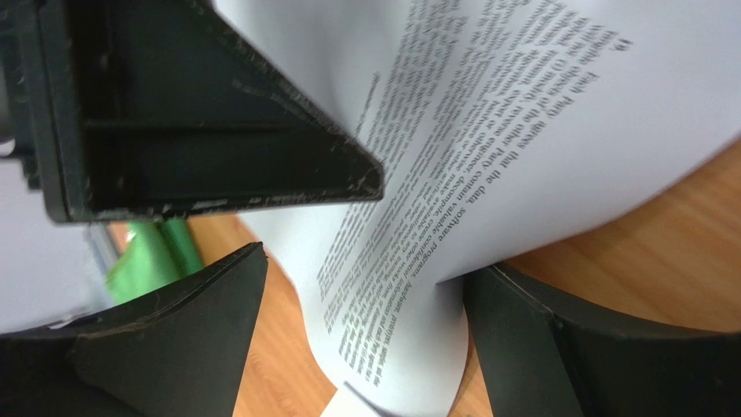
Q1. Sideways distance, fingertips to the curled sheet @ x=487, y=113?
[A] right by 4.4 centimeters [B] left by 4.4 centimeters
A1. [A] right by 4.4 centimeters

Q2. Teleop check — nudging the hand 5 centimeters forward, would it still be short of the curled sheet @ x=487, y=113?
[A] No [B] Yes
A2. [A] No

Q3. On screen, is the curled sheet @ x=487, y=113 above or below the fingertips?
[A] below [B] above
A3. [B] above

